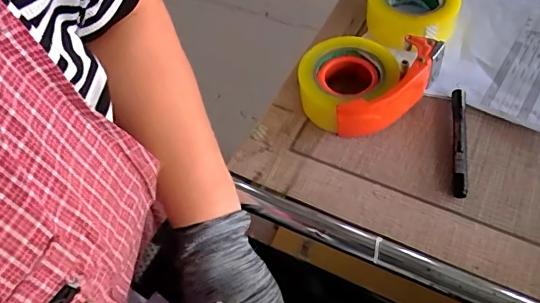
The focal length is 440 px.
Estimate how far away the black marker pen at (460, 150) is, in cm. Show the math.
Edge pixels: (458, 89), (460, 198)
Actual size across the line of sight ~ 12.4 cm
Apparent size = sqrt((460 - 458)**2 + (198 - 89)**2) = 109 px
Distance from the camera = focal length * actual size / apparent size = 440 * 12.4 / 109 = 50.1 cm
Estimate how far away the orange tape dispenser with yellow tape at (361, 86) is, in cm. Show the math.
Edge pixels: (296, 73), (438, 73)
Actual size across the line of sight ~ 17.0 cm
Apparent size = 438 - 296 = 142 px
Distance from the camera = focal length * actual size / apparent size = 440 * 17.0 / 142 = 52.7 cm
